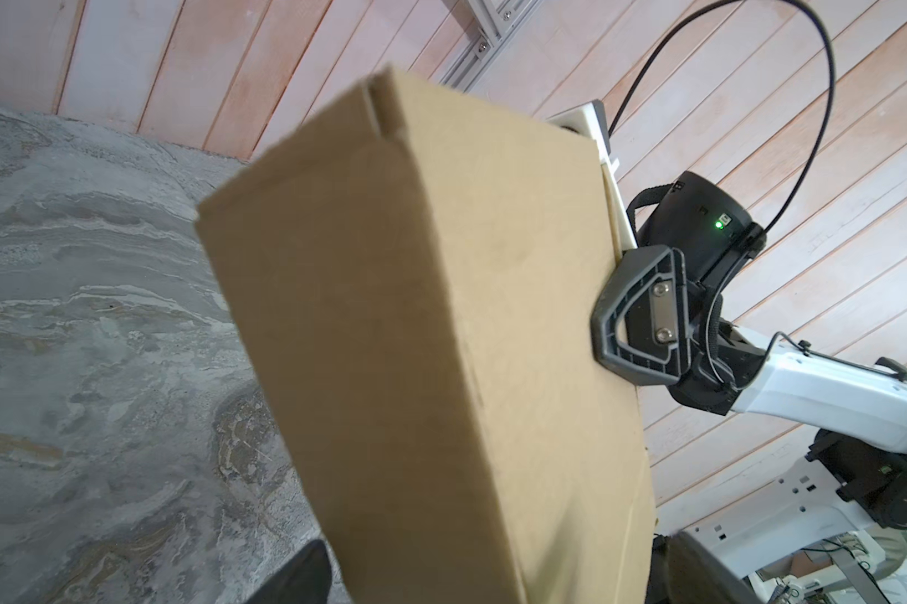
**Question:** is the gripper right of the cardboard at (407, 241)
Answer in JSON.
**Answer:** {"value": true}

**Question:** depth of the cardboard
[mm] Answer in JSON.
**Answer:** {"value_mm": 54}

